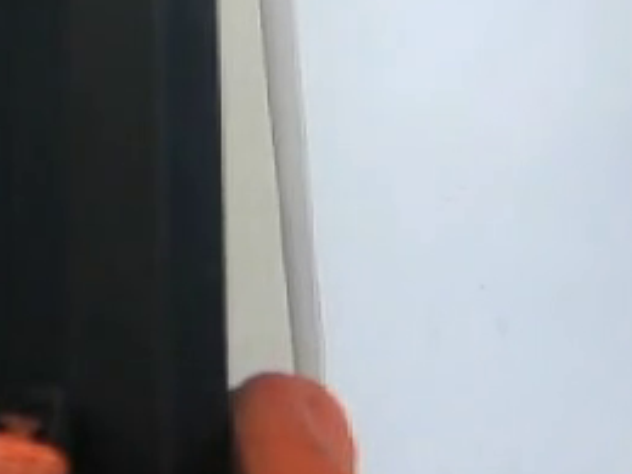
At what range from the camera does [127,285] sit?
10.9 centimetres

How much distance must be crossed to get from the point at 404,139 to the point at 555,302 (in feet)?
0.525

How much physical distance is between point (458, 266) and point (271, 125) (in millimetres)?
155

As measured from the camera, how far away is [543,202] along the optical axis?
71.1 centimetres

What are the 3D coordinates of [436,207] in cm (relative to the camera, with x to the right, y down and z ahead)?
(6.0, -1.5, 62.2)

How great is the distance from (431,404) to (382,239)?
8.5cm

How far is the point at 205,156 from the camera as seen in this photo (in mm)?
113

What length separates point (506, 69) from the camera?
2.284 feet

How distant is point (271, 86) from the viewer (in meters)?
0.527

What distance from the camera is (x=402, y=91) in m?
0.608

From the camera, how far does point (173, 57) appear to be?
112 mm

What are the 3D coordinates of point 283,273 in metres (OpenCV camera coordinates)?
(-0.014, 0.016, 0.519)

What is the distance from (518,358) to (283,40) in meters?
0.235

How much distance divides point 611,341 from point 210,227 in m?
0.672

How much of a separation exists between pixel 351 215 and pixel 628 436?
0.937 ft

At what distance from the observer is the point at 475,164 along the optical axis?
65.7 centimetres

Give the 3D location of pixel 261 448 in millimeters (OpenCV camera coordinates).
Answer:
(-5, 18, 103)

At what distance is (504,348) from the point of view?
658 mm
